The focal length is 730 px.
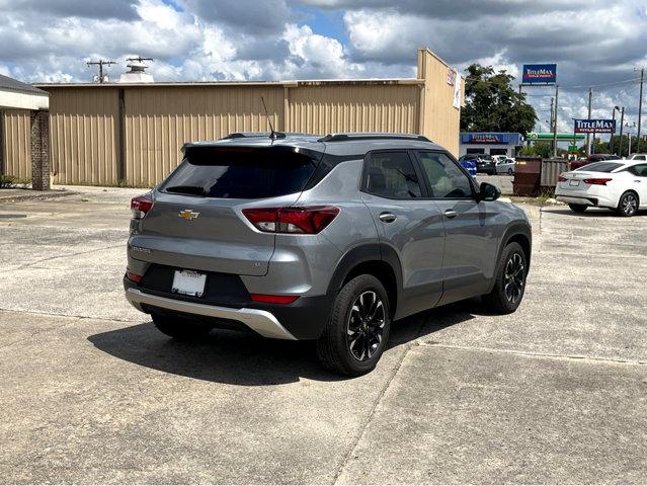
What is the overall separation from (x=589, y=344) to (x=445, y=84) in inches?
846

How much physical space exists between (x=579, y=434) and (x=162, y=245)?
2.98 metres

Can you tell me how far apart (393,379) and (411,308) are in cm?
75

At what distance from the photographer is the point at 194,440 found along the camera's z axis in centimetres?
407

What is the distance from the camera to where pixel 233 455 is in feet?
12.8

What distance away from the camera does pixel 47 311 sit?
7.06 m

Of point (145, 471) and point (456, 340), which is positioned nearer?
point (145, 471)

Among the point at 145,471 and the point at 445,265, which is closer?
the point at 145,471

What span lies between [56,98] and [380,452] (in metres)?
26.1

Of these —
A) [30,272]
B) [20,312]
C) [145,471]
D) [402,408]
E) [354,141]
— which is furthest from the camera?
[30,272]

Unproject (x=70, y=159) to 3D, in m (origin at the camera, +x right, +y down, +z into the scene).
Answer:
(-9.47, -3.12, 27.27)

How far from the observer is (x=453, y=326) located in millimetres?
6789

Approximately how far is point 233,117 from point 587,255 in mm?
16212

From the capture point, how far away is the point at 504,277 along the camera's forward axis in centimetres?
708

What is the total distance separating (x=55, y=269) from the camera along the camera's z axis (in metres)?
9.25

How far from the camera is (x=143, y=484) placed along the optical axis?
3.55 m

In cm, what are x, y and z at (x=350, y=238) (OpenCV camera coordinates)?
(19, -3, 493)

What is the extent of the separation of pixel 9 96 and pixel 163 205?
1812cm

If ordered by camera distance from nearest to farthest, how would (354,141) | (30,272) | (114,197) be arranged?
(354,141) → (30,272) → (114,197)

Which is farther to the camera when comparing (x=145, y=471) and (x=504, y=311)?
(x=504, y=311)

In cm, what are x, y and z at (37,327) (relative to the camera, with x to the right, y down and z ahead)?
(-253, 75, 645)

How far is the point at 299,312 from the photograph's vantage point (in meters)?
4.70

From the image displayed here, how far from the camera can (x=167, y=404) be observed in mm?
4625
